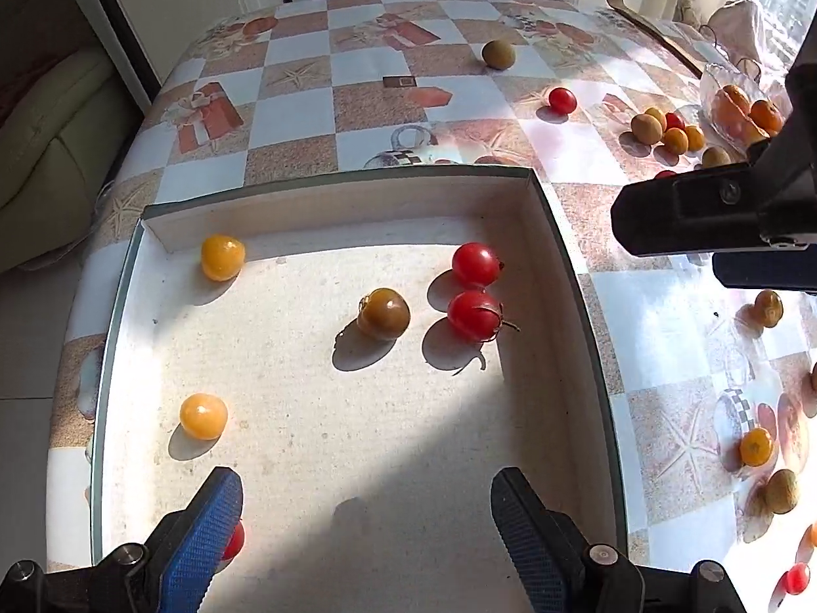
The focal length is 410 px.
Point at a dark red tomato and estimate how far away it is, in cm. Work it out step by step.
Pixel: (477, 267)
Endpoints: (460, 247), (490, 283)
Size in pixels = sqrt((490 - 460)^2 + (283 - 247)^2) = 47 px
True size ≈ 2.1 cm
Distance from the camera = focal length * true size / size in pixels = 410 * 2.1 / 47 = 18.3 cm
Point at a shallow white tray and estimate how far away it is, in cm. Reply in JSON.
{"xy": [374, 578], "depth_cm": 14.8}
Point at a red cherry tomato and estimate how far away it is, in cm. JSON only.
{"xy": [560, 101], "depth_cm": 22.3}
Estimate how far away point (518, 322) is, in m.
0.181
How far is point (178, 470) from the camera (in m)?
0.171
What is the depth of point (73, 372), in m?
0.194
